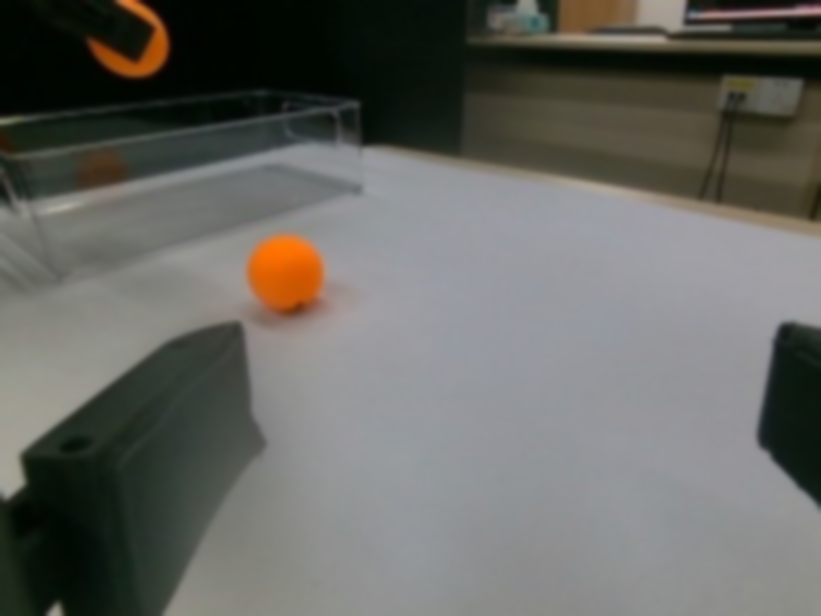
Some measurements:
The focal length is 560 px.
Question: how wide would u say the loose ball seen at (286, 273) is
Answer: 3.9 cm

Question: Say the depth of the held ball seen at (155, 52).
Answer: 30.6 cm

